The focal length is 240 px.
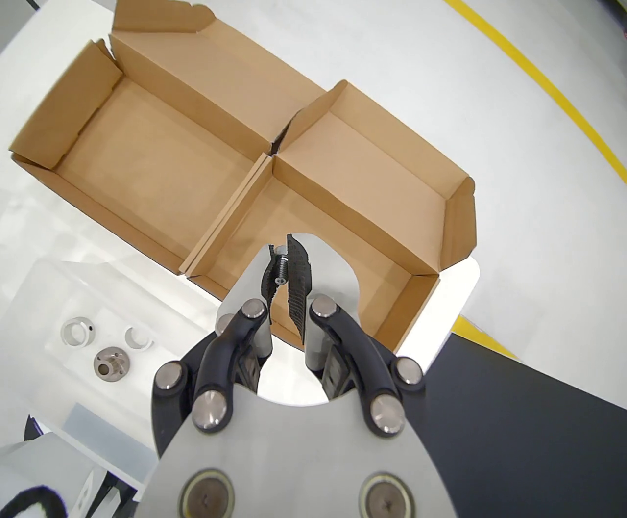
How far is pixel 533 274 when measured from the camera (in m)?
1.203

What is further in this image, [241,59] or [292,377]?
[241,59]

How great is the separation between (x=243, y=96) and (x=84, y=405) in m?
0.572

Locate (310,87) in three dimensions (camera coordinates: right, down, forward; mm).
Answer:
(18, -344, 488)

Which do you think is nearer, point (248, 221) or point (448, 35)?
point (248, 221)

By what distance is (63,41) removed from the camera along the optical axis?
0.382 meters

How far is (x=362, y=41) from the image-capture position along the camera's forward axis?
1.129 meters

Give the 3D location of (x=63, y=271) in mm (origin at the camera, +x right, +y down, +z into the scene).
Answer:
(-389, 34, 373)

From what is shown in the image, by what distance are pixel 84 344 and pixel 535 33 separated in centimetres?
244.3

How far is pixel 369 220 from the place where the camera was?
35.3cm

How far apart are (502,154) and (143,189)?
5.289 ft

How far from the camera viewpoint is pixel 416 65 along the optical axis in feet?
3.767

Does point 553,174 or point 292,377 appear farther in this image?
point 553,174

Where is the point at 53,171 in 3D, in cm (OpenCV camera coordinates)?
(-41.0, -13.1, 37.0)

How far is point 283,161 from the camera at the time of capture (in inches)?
13.53

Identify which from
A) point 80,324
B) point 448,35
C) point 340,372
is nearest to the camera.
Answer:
point 340,372

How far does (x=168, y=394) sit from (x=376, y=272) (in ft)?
1.279

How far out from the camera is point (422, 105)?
3.786 ft

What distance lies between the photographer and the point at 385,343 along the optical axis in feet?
1.228

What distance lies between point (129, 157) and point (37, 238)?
0.202 metres

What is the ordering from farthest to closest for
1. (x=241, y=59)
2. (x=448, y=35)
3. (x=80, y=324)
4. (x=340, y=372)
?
(x=448, y=35) → (x=241, y=59) → (x=80, y=324) → (x=340, y=372)

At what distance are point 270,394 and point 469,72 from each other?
1.711m

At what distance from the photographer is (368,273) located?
414 mm
